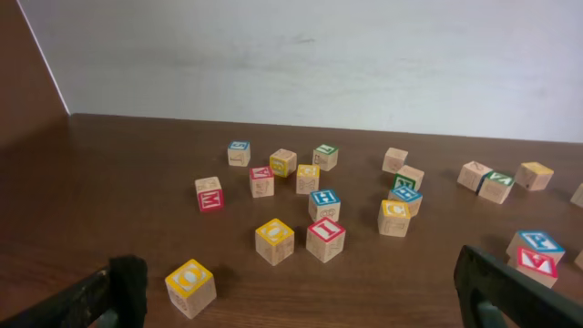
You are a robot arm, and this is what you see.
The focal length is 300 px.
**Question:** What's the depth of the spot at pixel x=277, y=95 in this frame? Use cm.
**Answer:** 61.1

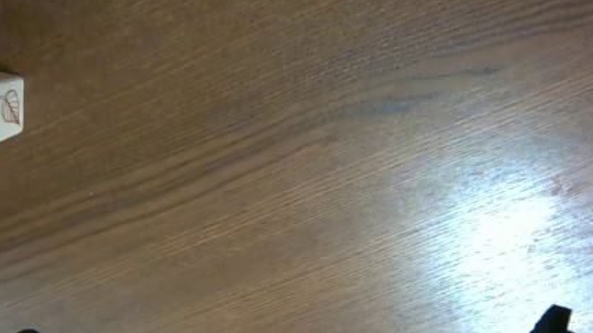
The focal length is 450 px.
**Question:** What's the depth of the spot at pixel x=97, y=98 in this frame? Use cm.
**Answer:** 23.8

